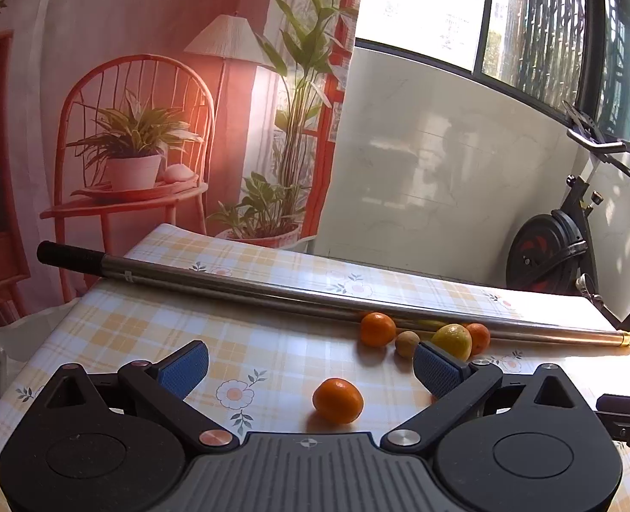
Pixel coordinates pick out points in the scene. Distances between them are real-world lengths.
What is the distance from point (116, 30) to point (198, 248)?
1.790 feet

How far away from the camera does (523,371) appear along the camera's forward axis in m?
0.313

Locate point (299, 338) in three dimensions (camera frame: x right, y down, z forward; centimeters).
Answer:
(-1.6, 8.3, 31.6)

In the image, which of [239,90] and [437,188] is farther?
[437,188]

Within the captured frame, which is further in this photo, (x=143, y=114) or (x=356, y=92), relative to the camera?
(x=356, y=92)

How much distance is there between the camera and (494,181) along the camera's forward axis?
4.384ft

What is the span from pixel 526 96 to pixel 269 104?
1.293m

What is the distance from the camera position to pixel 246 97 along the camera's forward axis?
0.785 metres

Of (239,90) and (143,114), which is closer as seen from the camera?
(143,114)

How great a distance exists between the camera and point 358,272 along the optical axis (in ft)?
1.526

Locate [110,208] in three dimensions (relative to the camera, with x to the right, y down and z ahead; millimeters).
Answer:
(-494, -120, 655)

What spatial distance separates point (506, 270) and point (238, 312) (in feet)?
4.811

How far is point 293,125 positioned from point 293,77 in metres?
0.155

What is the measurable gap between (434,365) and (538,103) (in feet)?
5.690

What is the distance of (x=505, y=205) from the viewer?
1379mm

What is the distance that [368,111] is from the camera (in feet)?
4.002

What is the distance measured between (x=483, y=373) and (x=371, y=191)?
1347mm

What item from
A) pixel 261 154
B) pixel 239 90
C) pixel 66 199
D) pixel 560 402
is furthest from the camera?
pixel 261 154

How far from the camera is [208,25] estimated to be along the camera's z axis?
0.598 metres

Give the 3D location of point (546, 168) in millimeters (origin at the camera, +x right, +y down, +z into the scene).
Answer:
(1177, -458, 1262)

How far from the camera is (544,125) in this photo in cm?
117.2

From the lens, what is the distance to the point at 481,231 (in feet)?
4.749

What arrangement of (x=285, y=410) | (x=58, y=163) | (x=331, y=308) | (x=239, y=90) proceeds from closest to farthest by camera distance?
(x=285, y=410) < (x=331, y=308) < (x=58, y=163) < (x=239, y=90)
